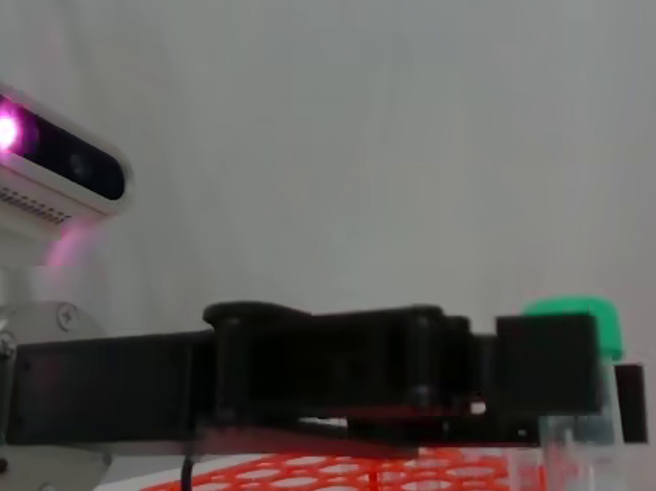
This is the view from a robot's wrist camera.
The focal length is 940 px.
Q1. Estimate how far from the lens the surface at (133, 61) is.
A1. Around 1029 mm.

Q2. Estimate how far from the lens the surface at (387, 122) is.
A2. Around 767 mm.

Q3. Estimate how far from the lens the surface at (509, 194) is.
A3. Around 683 mm.

Q4. Estimate how far from the lens the surface at (514, 143) is.
A4. Around 675 mm.

Q5. Estimate how far from the lens the surface at (299, 280) is.
A5. Around 872 mm.

Q6. Estimate how far from the lens the surface at (486, 154) is.
A6. Around 695 mm.

